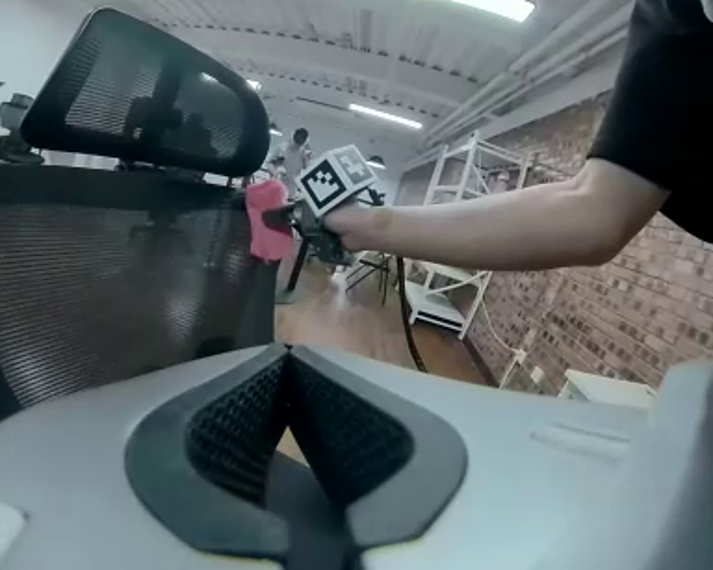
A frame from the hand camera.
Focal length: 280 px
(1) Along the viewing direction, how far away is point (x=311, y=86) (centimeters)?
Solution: 384 centimetres
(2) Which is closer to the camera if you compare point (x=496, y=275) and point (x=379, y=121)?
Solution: point (x=496, y=275)
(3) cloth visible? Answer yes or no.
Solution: yes
